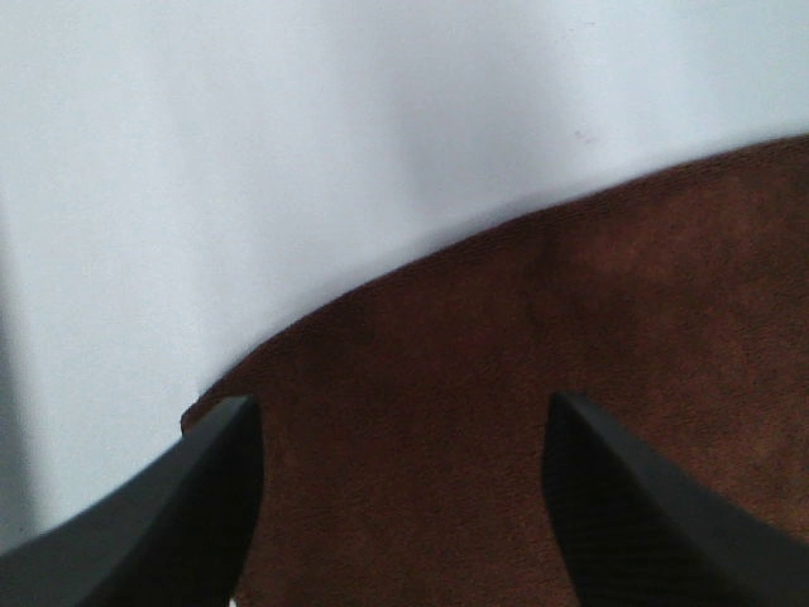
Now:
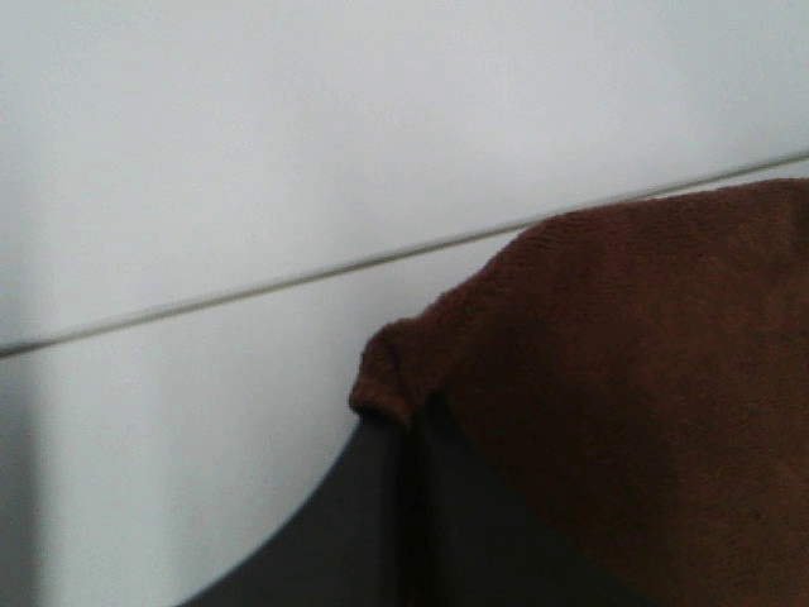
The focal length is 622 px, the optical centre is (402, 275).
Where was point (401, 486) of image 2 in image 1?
on the gripper
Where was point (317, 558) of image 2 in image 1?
on the gripper
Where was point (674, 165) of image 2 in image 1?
out of view
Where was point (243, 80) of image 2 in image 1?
out of view
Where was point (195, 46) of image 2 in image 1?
out of view
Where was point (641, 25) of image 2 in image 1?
out of view
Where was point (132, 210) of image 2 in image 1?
out of view
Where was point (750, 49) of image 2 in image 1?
out of view
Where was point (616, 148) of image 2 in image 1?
out of view
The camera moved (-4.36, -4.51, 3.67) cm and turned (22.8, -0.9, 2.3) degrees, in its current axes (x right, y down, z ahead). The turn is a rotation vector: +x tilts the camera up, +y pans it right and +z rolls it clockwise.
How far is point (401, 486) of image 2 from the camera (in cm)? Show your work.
In image 1: it moves with the camera, so can't triangulate
Depth ≈ 9.8 cm
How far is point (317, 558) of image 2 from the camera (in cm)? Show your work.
In image 1: it moves with the camera, so can't triangulate
Depth ≈ 6.7 cm
